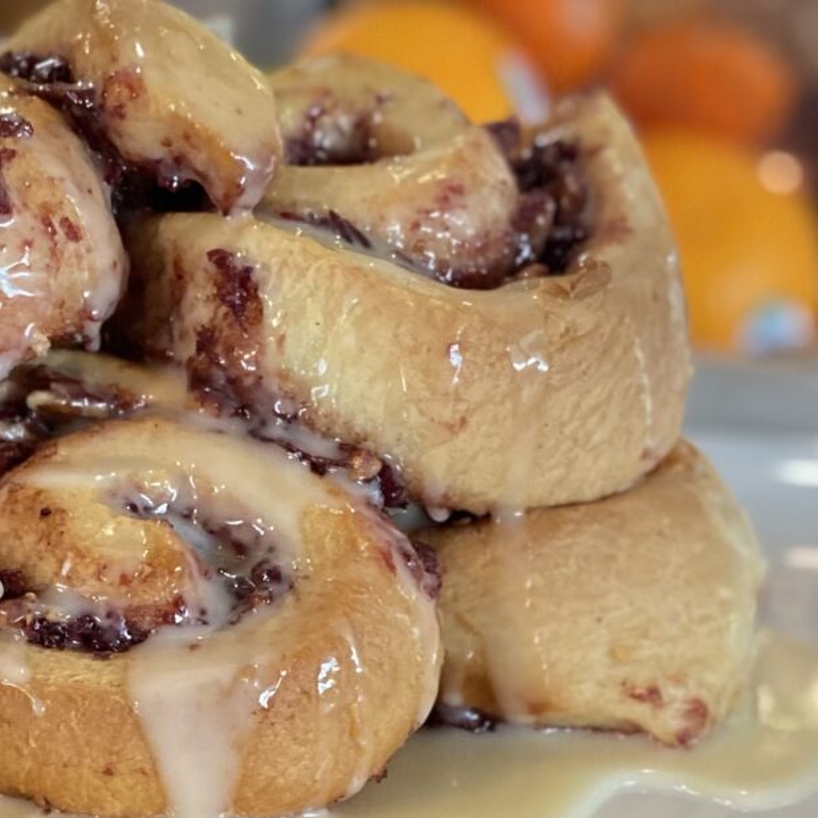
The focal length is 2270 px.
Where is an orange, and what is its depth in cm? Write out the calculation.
Location: (705, 80)
Opposite edges: (617, 64), (793, 98)
Size in the image = √((793 − 617)² + (98 − 64)²) = 179 px
Real size ≈ 6.0 cm
Distance = focal length × real size ÷ size in the image = 2270 × 6.0 ÷ 179 = 76.1 cm
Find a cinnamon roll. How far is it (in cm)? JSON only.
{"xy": [131, 602], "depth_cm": 37.9}
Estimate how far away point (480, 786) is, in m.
0.39
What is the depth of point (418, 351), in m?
0.40
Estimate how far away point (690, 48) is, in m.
0.76
